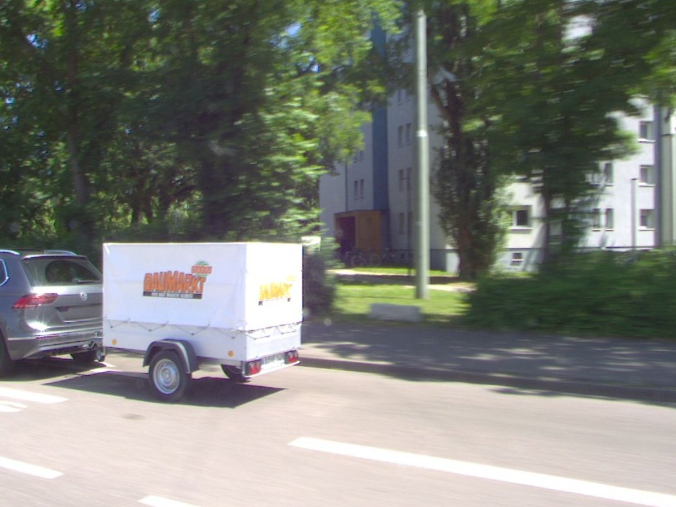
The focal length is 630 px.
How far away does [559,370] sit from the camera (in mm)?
8238

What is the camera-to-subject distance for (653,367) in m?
8.27

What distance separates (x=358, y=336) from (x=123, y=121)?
992cm

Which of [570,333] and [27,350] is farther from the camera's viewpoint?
[570,333]

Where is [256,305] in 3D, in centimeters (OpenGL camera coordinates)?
(-84, -52, -642)

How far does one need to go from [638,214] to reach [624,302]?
33.4 m

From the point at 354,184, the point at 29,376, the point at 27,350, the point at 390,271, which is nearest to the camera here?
the point at 27,350

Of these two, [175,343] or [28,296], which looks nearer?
[175,343]

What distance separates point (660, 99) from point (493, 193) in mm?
13146

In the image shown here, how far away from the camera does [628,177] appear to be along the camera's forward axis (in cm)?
4057

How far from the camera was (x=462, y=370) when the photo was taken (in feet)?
27.0

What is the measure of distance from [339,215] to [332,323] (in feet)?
101

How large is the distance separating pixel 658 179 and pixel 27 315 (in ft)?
137

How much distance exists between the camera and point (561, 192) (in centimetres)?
1151

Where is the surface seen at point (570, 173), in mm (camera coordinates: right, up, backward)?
(3922, 1307, -11135)

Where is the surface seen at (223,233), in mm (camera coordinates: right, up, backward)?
(-2862, 488, -15524)

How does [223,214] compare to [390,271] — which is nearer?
[223,214]

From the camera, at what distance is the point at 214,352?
655 centimetres

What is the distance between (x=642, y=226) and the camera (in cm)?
4153

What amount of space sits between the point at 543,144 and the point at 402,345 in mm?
4205

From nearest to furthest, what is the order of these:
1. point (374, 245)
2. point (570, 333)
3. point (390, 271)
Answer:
point (570, 333), point (390, 271), point (374, 245)

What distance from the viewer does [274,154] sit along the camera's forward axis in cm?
1529

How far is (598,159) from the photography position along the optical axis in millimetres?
10641
